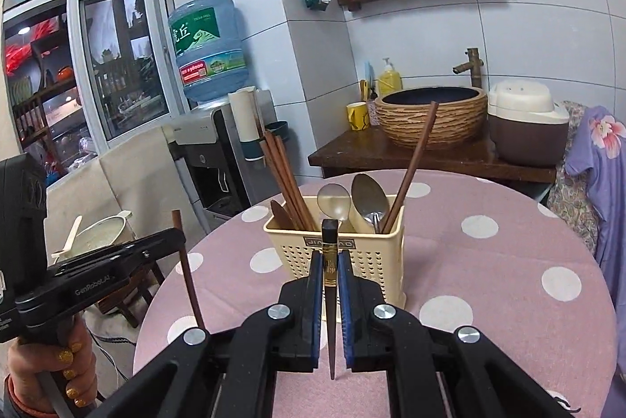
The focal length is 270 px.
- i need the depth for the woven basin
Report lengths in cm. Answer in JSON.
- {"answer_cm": 66.1}
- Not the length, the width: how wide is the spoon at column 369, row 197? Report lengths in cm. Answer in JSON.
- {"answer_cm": 5.2}
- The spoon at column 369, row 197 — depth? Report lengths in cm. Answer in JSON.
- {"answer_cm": 29.1}
